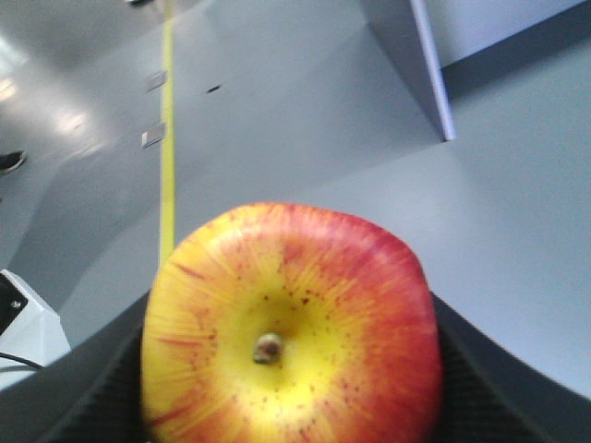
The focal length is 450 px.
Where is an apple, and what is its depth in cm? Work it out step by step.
Pixel: (291, 323)
Endpoints: (144, 323), (435, 323)
Span in pixels = 435 - 144 = 291 px
Actual span ≈ 5.9 cm
Depth = focal length · actual span / span in pixels = 450 · 5.9 / 291 = 9.1 cm
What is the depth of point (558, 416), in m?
0.067
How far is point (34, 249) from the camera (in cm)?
196.2
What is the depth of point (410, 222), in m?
1.264
